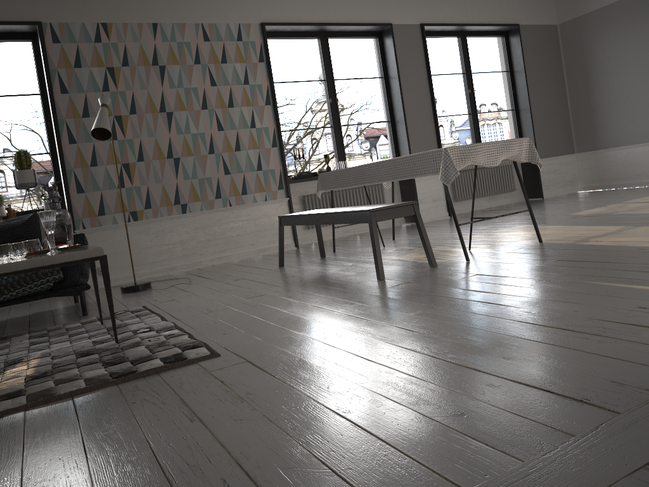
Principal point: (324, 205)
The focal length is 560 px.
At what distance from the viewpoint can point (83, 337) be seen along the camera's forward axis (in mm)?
3127

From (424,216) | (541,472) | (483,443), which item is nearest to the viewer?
(541,472)

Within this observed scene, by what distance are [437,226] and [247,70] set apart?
2828 mm

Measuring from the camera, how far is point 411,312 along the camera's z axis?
2606 millimetres

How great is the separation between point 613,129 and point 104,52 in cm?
693

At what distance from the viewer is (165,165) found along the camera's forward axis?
5871mm

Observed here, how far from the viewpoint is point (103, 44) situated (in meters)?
5.64

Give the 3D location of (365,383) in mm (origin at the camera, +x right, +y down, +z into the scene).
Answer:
(129, 565, 1774)

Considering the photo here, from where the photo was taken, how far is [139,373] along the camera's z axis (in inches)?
87.5

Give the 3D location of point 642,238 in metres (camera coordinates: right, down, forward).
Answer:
(2.08, 0.22, 3.66)

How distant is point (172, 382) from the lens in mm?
2097

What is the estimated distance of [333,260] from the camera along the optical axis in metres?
4.94

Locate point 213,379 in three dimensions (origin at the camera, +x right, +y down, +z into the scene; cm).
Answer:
(-40, 64, 205)

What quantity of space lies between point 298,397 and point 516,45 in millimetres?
7857

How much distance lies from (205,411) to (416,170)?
2.70 meters

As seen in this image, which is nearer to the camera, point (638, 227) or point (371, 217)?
point (371, 217)

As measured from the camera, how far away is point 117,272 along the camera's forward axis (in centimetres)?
560

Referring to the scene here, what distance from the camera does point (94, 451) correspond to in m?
1.56

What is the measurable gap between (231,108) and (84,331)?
3.49 m

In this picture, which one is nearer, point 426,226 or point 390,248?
point 390,248

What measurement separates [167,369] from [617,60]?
26.1 ft

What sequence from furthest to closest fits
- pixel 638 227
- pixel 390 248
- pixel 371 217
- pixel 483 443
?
pixel 390 248, pixel 638 227, pixel 371 217, pixel 483 443

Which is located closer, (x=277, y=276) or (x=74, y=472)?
(x=74, y=472)
